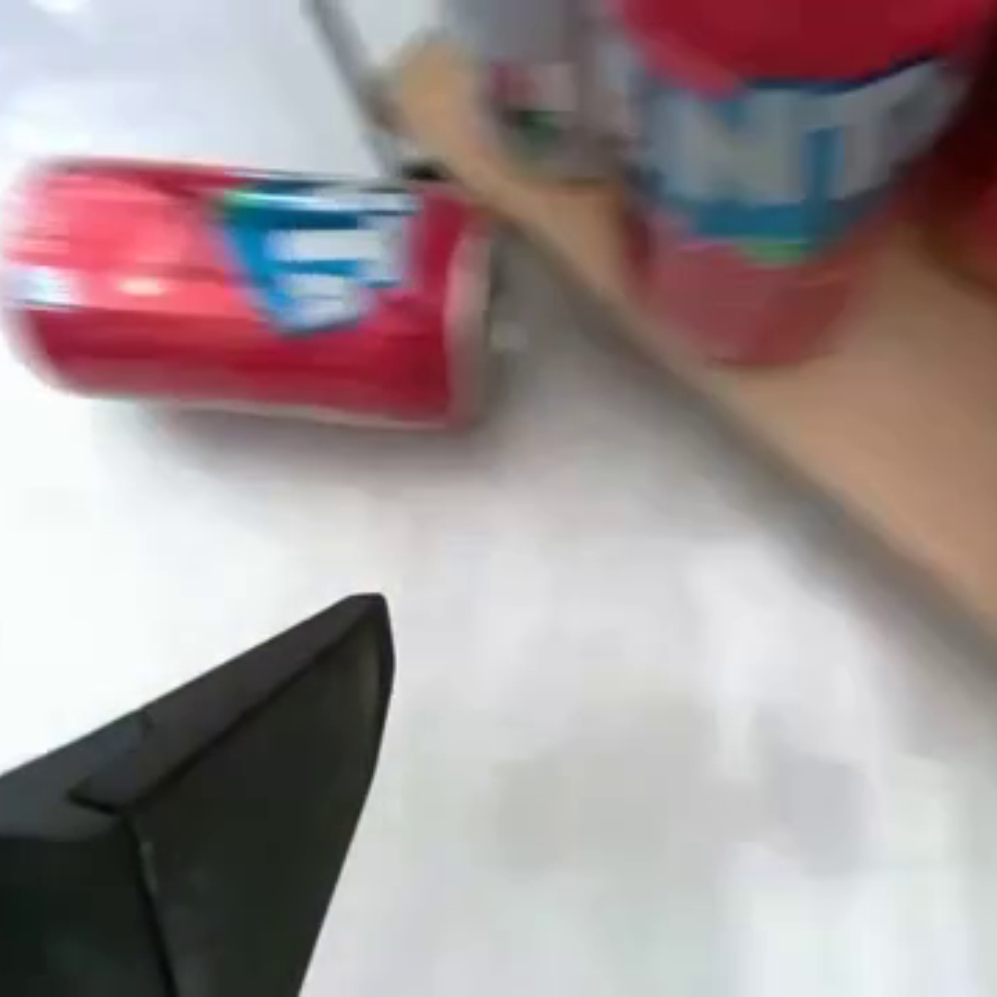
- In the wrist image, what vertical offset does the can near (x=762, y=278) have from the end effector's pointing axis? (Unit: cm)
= up by 3.5
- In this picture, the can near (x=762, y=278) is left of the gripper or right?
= right
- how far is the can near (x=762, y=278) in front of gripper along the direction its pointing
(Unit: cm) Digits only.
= 8.6
